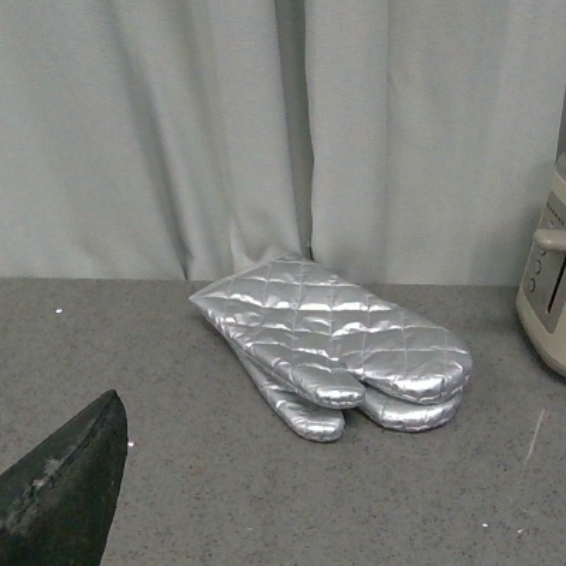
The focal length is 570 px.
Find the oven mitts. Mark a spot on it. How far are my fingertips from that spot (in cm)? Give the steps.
Where the fingertips would meet: pixel (359, 402), depth ≈ 10.2 cm
Oven mitts: pixel (338, 350), depth ≈ 52.8 cm
Ahead = object depth − fingertip depth = 52.8 − 10.2 = 42.6 cm
Right of the fingertips ≈ 2.4 cm
Down from the fingertips ≈ 2.9 cm
Distance = √(ahead² + right² + down²) = √(42.6² + 2.4² + 2.9²) = 42.8 cm
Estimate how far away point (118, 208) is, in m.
0.635
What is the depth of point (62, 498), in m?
0.076
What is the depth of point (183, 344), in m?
0.579
